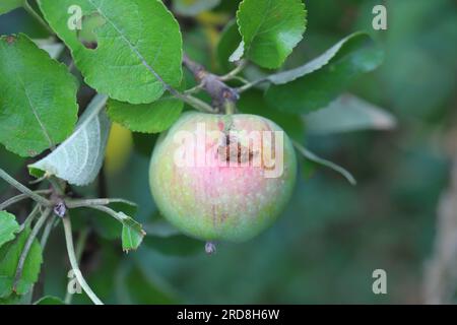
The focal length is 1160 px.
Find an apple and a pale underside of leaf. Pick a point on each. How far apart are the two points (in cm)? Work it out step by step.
Apple: at (222, 175), depth ≈ 47.9 cm
Pale underside of leaf: at (79, 148), depth ≈ 48.7 cm
Gap in the image plane ≈ 6.1 cm
Depth gap = 48.7 - 47.9 = 0.8 cm
Straight-line distance = √(gap in the image plane² + depth gap²) = √(6.1² + 0.8²) = 6.2 cm
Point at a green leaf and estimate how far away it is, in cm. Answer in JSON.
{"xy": [326, 77], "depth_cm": 54.4}
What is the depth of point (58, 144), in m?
0.500
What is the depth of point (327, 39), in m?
0.724
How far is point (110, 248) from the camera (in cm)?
63.8
